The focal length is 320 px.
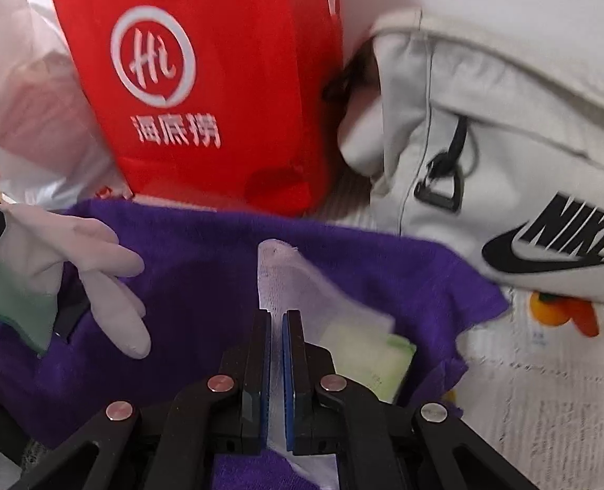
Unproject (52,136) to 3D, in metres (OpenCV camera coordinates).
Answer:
(-0.266, -0.116, 0.256)

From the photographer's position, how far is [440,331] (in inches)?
6.68

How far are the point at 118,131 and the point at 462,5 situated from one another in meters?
0.347

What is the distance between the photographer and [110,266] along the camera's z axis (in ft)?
0.555

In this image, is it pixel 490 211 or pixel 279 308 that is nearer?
pixel 279 308

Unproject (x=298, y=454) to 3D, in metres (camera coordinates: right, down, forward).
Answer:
(0.000, 0.051, 0.067)

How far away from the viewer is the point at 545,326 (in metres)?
0.199

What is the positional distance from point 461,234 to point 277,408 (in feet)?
0.535

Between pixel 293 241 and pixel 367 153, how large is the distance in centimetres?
8.6

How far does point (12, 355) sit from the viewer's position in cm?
17.2

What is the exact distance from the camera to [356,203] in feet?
0.979

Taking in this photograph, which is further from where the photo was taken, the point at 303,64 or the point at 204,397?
the point at 303,64

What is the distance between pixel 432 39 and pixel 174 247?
251 mm

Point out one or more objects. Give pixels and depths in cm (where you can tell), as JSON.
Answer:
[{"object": "white mesh pouch", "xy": [296, 279]}, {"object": "green cuff", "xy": [21, 303]}, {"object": "purple towel", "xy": [207, 279], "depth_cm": 24.4}]

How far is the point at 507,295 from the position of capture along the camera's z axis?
223 millimetres

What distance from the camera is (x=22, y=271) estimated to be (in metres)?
0.138

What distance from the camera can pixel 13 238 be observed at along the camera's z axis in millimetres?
129

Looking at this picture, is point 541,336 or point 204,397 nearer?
point 204,397
